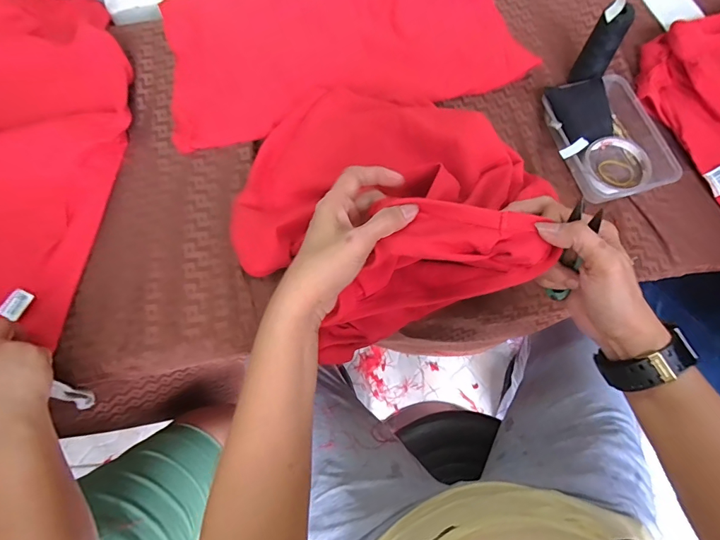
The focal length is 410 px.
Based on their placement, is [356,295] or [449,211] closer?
[449,211]

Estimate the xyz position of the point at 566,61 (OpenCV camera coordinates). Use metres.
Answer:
(0.307, -0.308, 0.582)

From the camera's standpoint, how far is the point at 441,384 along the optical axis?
41.67 inches

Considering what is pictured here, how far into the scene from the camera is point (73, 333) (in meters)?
0.49

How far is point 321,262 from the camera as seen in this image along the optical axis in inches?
12.28

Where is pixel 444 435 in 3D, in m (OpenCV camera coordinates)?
(0.127, 0.242, 0.593)

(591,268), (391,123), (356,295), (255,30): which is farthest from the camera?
(255,30)

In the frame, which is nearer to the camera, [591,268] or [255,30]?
[591,268]

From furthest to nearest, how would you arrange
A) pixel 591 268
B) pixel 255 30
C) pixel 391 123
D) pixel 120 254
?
1. pixel 255 30
2. pixel 120 254
3. pixel 391 123
4. pixel 591 268

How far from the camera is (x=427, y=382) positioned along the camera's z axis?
3.497 feet

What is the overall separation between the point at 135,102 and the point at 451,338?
0.54 m

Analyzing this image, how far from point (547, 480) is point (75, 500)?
1.561ft

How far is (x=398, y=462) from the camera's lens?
1.762 ft

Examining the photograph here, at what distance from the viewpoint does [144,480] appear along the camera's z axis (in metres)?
0.57

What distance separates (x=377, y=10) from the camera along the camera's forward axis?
23.85 inches

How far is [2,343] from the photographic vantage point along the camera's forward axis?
16.34 inches

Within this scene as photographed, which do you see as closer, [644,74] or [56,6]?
[644,74]

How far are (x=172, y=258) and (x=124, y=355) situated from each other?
11.9cm

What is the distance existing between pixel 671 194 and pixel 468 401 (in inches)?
27.58

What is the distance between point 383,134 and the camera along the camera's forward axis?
1.535ft

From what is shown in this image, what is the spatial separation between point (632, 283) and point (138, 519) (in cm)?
62.6

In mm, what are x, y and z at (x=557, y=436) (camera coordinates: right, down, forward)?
(255, 214, 508)

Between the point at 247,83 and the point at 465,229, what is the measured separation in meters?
0.42
